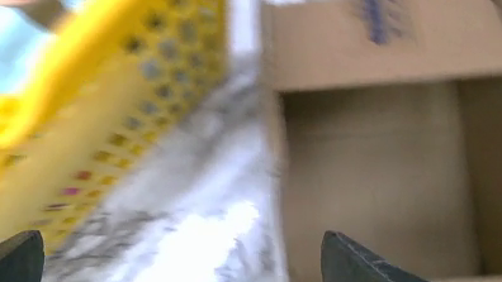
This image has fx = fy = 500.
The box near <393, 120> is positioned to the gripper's right.
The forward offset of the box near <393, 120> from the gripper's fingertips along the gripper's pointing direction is 0.204 m.
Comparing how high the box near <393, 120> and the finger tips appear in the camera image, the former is higher.
